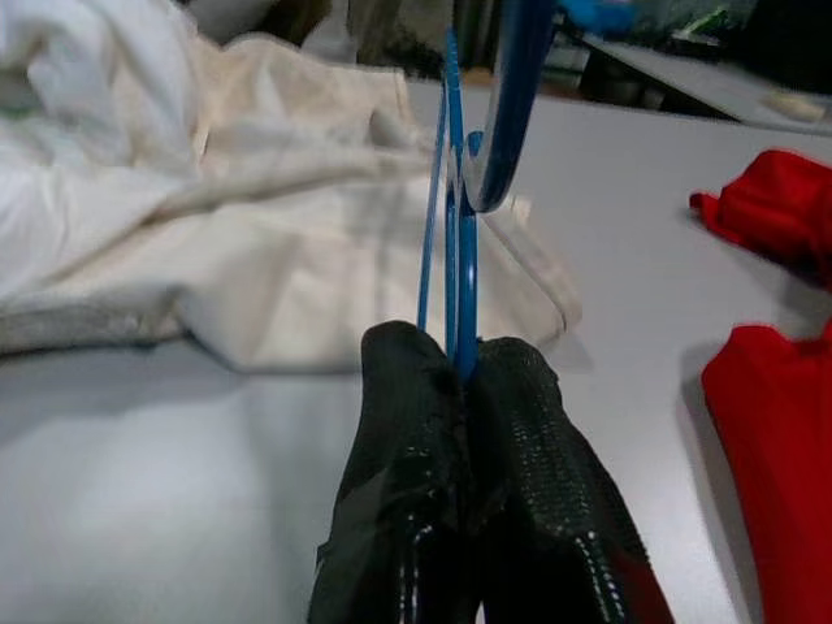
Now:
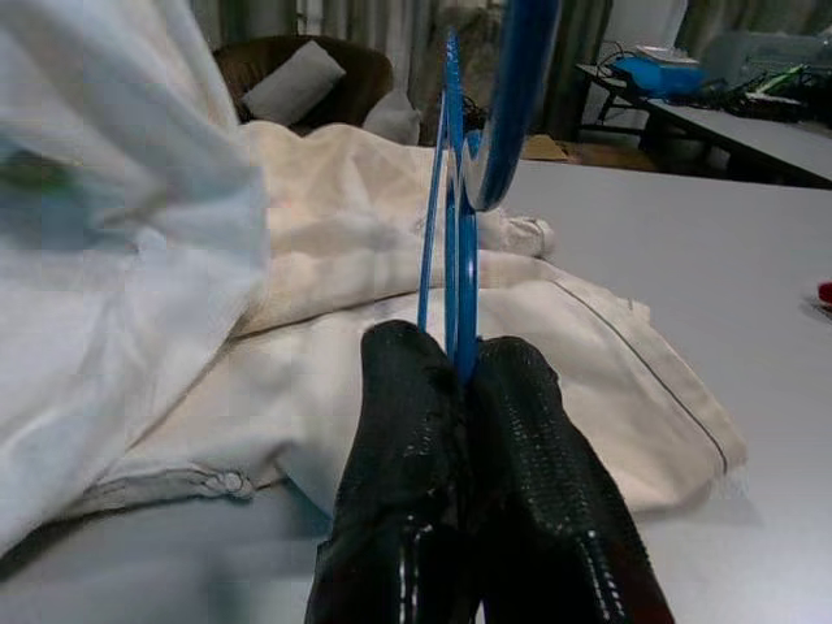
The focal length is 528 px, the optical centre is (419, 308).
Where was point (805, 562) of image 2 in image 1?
[616, 392]
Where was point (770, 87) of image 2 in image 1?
[695, 28]
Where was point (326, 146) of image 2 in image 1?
[242, 58]
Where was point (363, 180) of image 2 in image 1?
[278, 91]
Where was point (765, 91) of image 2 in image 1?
[690, 32]
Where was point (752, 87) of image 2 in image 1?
[679, 27]
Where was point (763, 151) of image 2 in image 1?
[679, 88]
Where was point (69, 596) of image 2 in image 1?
out of view
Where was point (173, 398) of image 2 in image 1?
[76, 256]
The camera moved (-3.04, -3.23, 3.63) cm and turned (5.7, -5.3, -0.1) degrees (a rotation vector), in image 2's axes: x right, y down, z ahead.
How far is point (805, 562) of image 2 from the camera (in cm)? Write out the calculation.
Match in image 1: (616, 392)
Lens distortion: small
Without the rotation = (616, 392) rotated by (-5.7, 5.3, 0.1) degrees = (679, 452)
Parallax in x = 679 - 805 = -126 px
Pixels from centre = 679 - 419 = 260 px
Depth = (focal length * move right - pixels from centre * move ahead) / parallax = (528 * (-3.04) - 260 * 3.63) / (-126) = (-1605.12 - 943.8) / (-126) = -2548.92 / (-126) = 20.2 cm
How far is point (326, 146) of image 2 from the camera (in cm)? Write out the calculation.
Match in image 1: (242, 58)
Lens distortion: small
Without the rotation = (242, 58) rotated by (-5.7, 5.3, 0.1) degrees = (301, 125)
Parallax in x = 301 - 326 = -25 px
Pixels from centre = 301 - 419 = -118 px
Depth = (focal length * move right - pixels from centre * move ahead) / parallax = (528 * (-3.04) - (-118) * 3.63) / (-25) = (-1605.12 - (-428.34)) / (-25) = -1176.78 / (-25) = 47.1 cm
